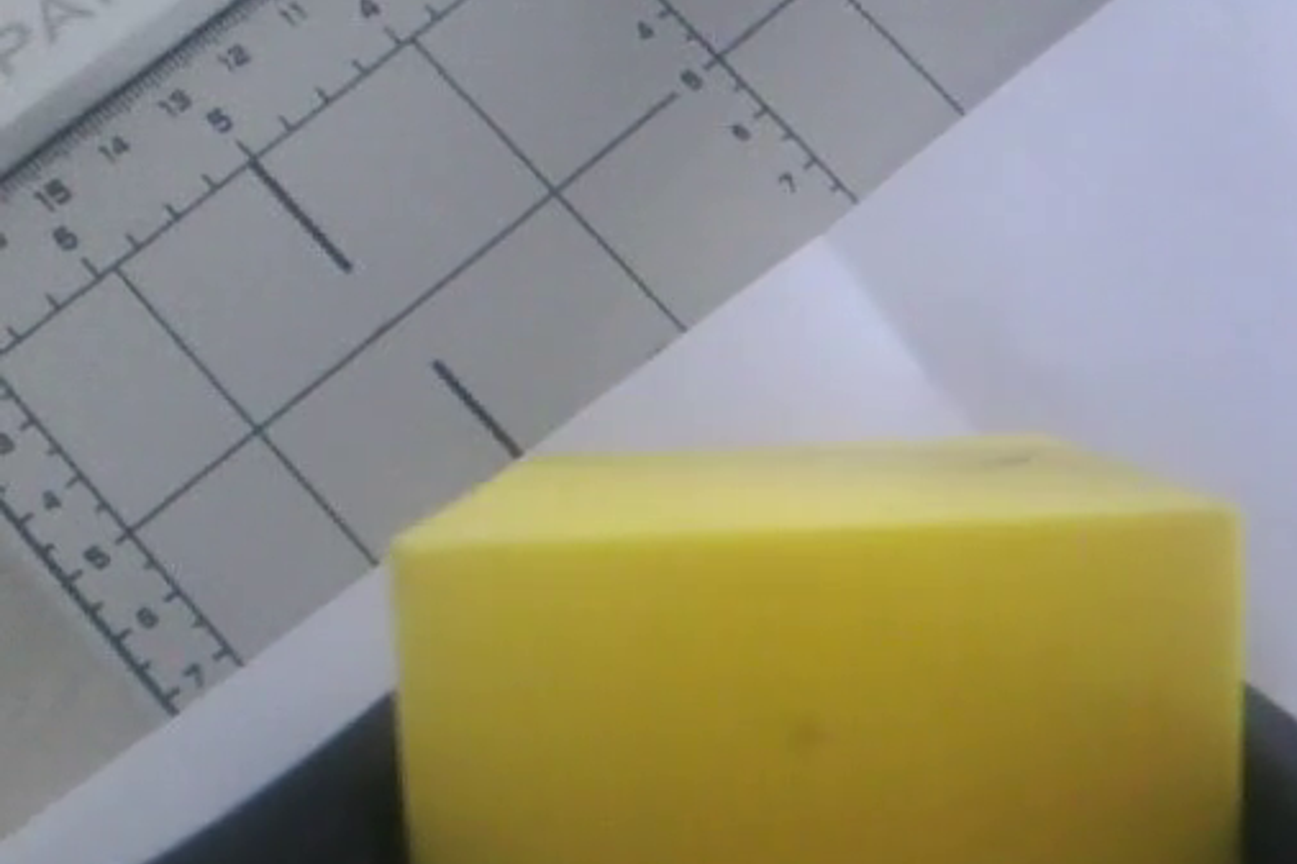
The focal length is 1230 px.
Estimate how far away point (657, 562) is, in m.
0.092
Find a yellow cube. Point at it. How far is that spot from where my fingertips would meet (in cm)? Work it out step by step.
Where the fingertips would meet: at (800, 797), depth ≈ 12.1 cm
Yellow cube: at (824, 762), depth ≈ 9.4 cm
Forward = object depth − fingertip depth = 9.4 − 12.1 = -2.7 cm
Right of the fingertips ≈ 0.2 cm
Down from the fingertips ≈ -0.9 cm
Total distance = √(forward² + right² + down²) = √((-2.7)² + 0.2² + (-0.9)²) = 2.9 cm
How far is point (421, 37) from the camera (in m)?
0.179
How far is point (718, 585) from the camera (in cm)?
9.3
